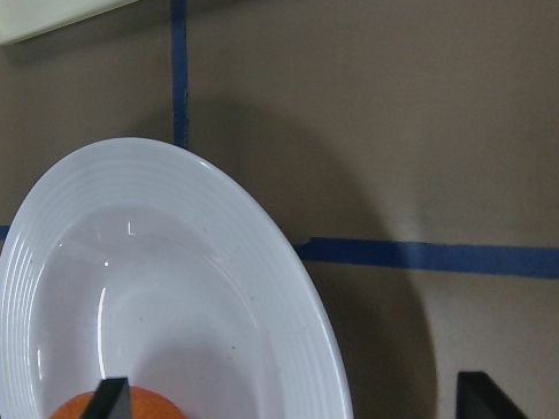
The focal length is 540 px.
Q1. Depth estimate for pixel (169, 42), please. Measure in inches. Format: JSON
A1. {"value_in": 10}

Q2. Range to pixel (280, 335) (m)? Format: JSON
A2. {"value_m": 0.19}

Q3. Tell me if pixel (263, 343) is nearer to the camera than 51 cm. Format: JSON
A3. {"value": true}

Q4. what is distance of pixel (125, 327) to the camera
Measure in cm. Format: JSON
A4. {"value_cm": 27}

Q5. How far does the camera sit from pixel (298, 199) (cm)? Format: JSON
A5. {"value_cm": 22}

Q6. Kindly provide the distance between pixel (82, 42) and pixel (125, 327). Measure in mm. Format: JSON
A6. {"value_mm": 160}

